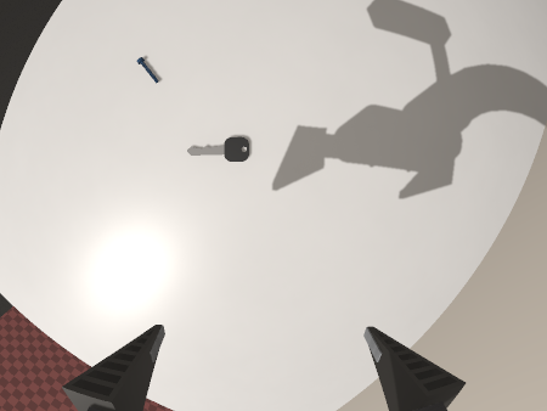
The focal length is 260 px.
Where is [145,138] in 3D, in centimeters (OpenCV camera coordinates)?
(-9.9, -5.5, 18.1)

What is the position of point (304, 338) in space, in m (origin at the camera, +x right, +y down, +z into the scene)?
(0.033, 0.132, 0.232)

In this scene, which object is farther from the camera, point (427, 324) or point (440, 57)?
point (427, 324)

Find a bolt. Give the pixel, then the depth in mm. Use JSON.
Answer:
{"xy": [144, 65], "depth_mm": 165}

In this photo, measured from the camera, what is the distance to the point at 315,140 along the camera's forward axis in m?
0.193

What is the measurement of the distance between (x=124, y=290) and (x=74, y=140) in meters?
0.147

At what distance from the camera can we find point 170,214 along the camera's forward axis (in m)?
0.196

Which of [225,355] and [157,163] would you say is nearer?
[157,163]

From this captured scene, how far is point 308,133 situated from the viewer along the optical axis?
192mm

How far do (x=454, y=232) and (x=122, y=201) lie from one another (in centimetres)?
31.6

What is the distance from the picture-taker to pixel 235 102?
182 mm

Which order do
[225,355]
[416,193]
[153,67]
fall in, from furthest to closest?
[225,355], [416,193], [153,67]

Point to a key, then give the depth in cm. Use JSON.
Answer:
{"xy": [226, 150], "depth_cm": 18.7}

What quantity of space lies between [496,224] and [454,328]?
0.647 feet

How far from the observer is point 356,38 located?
0.581ft

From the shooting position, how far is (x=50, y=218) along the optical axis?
185 millimetres

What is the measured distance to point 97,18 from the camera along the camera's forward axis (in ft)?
0.496

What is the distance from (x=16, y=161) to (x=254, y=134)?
9.75 inches

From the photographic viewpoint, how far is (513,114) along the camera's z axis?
20.0 cm
